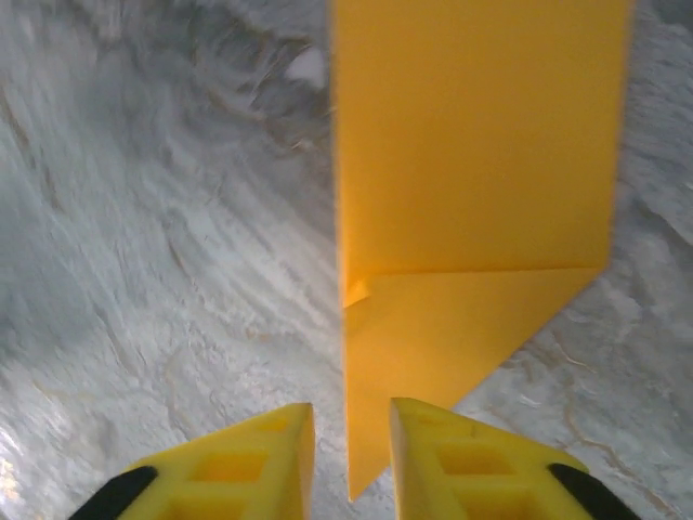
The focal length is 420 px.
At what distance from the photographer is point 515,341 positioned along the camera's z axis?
0.526 ft

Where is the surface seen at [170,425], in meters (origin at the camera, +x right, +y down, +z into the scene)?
(-0.087, 0.081, 0.207)

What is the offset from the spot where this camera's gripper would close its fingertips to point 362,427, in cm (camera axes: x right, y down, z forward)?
(0.5, 3.3, 8.0)

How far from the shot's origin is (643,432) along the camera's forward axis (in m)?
0.146

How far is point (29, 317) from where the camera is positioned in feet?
0.798

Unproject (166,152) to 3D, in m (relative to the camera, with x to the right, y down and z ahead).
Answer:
(-0.095, -0.057, 0.221)

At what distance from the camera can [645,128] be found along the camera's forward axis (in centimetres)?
15.3

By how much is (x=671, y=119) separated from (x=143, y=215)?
237mm

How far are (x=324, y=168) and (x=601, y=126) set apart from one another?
0.111 m

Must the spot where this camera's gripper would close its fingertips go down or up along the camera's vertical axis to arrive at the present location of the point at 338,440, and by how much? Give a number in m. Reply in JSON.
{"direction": "down", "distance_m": 0.041}

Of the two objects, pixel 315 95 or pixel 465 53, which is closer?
pixel 465 53

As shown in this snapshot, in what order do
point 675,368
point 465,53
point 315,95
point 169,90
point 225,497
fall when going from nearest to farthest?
point 225,497 < point 675,368 < point 465,53 < point 315,95 < point 169,90

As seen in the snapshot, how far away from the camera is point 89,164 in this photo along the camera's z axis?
9.36 inches

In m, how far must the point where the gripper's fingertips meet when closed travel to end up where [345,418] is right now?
0.089

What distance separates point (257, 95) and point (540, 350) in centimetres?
17.0

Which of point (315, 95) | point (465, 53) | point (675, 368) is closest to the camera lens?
point (675, 368)

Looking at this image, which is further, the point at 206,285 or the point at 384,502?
the point at 206,285

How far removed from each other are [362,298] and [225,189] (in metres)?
0.090

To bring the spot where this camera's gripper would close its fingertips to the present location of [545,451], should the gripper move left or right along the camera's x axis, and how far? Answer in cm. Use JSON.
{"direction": "right", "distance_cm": 3.1}

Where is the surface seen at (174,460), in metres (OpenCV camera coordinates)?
(-0.027, 0.032, 0.066)

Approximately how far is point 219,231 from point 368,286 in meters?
0.083

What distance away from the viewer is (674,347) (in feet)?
0.475

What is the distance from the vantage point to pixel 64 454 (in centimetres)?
22.7

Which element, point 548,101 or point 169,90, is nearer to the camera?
point 548,101

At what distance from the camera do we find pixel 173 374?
0.685ft

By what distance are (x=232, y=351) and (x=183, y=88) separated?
139mm

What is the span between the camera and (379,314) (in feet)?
0.561
